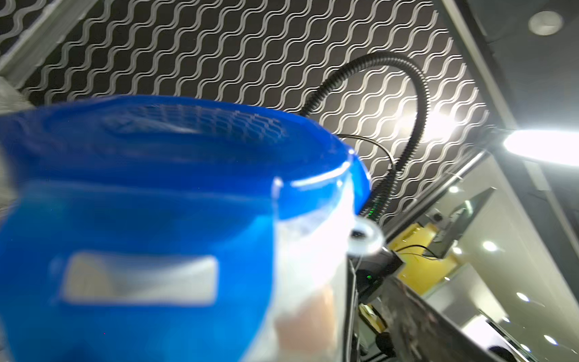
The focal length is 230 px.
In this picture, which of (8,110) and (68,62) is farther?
(68,62)

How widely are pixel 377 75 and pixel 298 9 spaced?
259mm

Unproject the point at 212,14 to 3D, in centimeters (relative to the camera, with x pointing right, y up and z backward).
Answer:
(-19.4, 38.9, -52.4)

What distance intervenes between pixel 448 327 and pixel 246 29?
634mm

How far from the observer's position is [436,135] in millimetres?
663

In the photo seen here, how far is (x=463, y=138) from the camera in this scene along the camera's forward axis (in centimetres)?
67.4

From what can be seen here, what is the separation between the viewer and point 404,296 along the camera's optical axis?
0.09 m

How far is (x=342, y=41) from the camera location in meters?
0.57

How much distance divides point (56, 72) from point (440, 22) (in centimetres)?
99.0

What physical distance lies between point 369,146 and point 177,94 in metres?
0.54

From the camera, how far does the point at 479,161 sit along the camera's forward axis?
665 mm

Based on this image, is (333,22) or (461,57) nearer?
(333,22)

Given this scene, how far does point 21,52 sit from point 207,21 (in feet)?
1.47

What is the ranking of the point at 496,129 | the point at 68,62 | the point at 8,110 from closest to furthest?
the point at 8,110
the point at 68,62
the point at 496,129

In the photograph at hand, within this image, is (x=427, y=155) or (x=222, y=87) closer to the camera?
(x=222, y=87)

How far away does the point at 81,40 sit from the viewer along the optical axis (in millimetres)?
506

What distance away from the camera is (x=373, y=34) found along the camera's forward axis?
1.891ft

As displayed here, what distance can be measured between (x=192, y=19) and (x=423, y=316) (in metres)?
0.67

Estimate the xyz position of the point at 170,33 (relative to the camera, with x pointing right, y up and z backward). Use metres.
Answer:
(-0.299, 0.348, -0.525)

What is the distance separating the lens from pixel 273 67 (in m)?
0.57

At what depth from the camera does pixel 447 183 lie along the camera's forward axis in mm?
686

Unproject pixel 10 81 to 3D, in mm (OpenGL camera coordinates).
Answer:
(-677, 223, -484)

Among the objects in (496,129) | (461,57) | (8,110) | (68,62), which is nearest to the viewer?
(8,110)
